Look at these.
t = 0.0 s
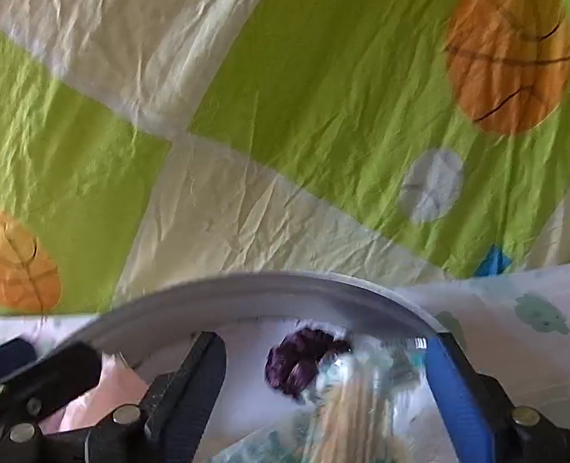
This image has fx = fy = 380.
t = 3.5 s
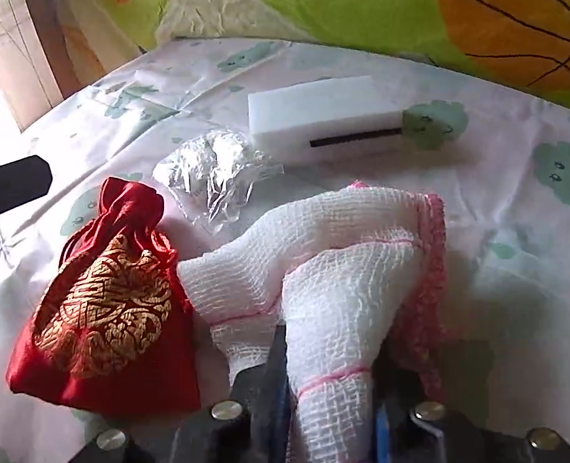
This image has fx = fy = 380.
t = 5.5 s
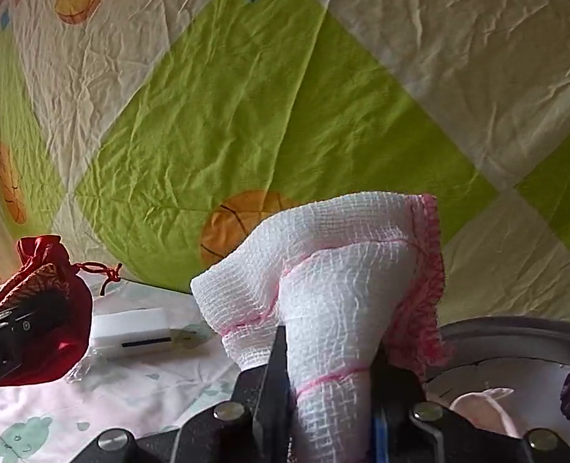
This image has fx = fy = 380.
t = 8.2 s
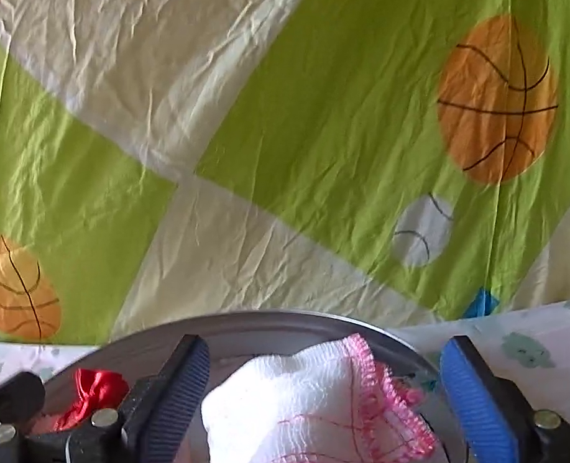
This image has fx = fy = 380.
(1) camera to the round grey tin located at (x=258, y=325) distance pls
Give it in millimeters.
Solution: 303 mm
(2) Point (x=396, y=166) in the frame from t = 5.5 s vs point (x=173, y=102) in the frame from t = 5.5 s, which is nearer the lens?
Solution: point (x=396, y=166) in the frame from t = 5.5 s
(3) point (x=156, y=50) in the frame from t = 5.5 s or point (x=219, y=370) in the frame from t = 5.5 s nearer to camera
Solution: point (x=219, y=370) in the frame from t = 5.5 s
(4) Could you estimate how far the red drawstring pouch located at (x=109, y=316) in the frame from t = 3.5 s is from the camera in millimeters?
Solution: 129 mm
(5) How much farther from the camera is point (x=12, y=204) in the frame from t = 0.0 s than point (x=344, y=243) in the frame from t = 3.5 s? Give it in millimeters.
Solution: 199 mm
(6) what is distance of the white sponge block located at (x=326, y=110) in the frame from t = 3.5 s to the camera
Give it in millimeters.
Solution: 206 mm
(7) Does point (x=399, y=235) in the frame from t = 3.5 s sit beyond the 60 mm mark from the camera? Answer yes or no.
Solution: yes
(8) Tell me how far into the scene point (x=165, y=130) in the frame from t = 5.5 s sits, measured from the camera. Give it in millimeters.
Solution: 413 mm
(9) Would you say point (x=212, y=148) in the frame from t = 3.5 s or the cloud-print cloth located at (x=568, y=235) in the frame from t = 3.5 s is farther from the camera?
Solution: point (x=212, y=148) in the frame from t = 3.5 s
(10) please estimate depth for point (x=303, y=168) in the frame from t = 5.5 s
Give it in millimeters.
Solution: 367 mm
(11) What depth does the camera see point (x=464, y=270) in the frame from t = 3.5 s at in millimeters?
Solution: 149 mm
